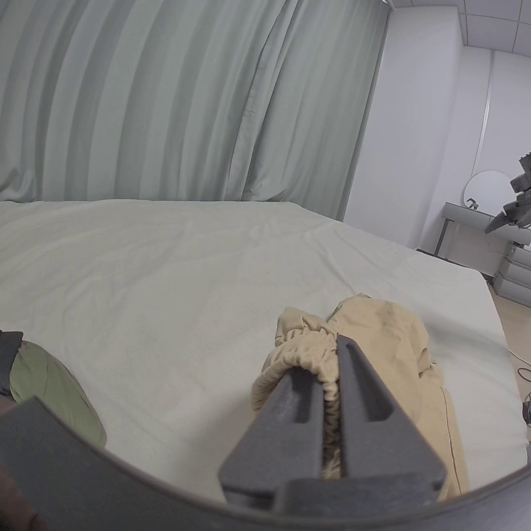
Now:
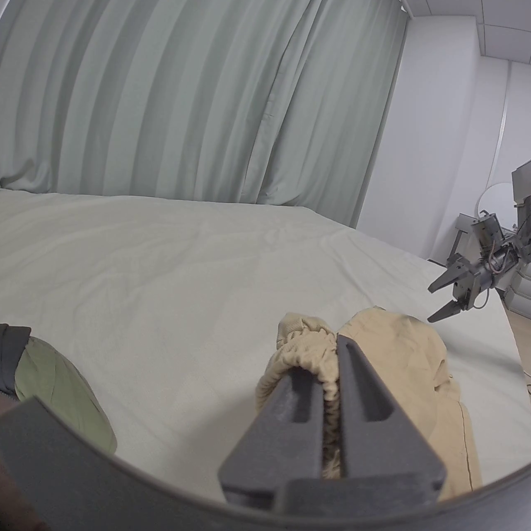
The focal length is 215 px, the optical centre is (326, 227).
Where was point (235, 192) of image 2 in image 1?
[219, 191]
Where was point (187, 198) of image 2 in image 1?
[171, 198]
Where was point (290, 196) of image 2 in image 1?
[275, 191]
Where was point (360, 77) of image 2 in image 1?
[341, 70]
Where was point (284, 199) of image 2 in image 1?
[269, 194]
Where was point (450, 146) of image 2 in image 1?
[433, 136]
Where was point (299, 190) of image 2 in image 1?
[284, 185]
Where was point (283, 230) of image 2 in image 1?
[267, 226]
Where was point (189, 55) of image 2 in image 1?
[167, 55]
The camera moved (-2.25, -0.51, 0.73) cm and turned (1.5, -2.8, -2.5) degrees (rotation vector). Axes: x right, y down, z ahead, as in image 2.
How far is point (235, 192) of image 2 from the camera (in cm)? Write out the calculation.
Same point in image 1: (219, 191)
Lens distortion: too large to triangulate
Estimated depth ≈ 124.1 cm
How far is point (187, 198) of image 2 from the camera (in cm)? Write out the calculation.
Same point in image 1: (171, 198)
Lens distortion: too large to triangulate
Estimated depth ≈ 100.4 cm
